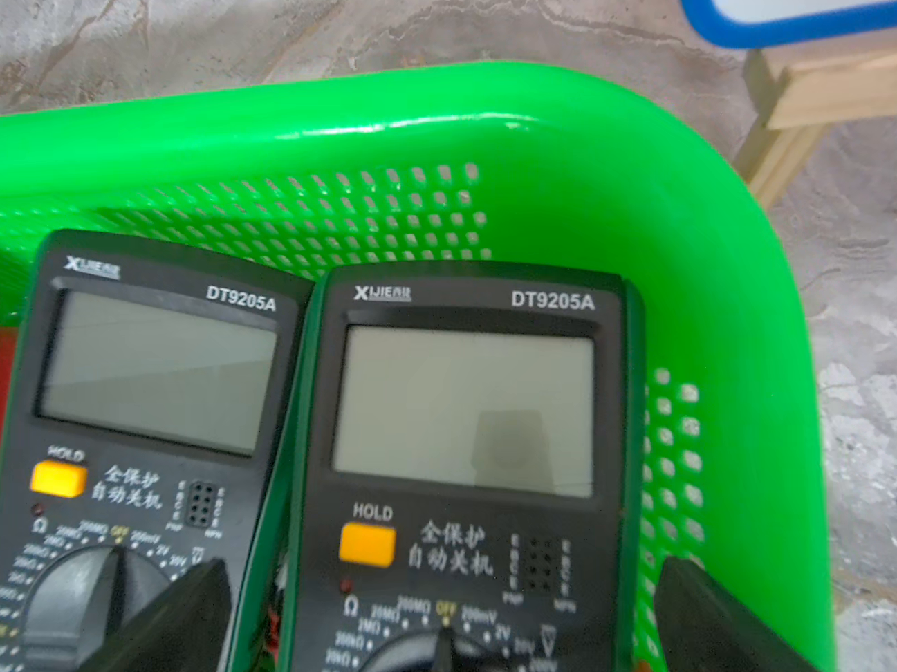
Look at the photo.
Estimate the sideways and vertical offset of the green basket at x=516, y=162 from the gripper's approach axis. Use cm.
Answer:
Move 1.7 centimetres right and 6.9 centimetres up.
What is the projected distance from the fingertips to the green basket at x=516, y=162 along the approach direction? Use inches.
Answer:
It's 2.6 inches.
